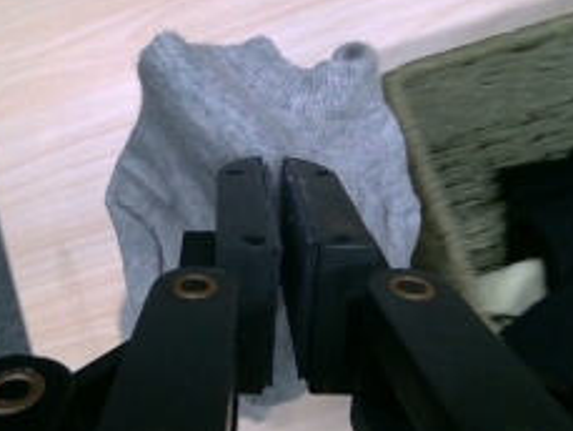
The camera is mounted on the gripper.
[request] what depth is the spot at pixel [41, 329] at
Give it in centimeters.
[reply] About 28.8 cm.
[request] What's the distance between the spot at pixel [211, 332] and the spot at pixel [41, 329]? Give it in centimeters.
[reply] About 25.9 cm.
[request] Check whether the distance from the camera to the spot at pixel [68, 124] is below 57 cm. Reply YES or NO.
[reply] YES.
